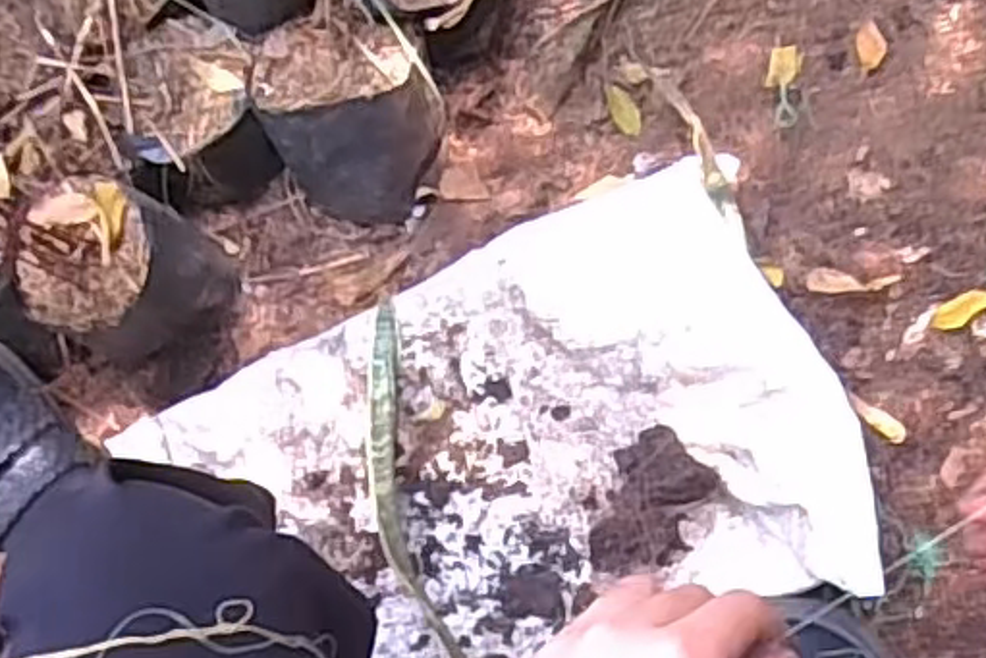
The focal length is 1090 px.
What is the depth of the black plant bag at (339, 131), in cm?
77.7
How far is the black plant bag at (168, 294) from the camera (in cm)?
77.1
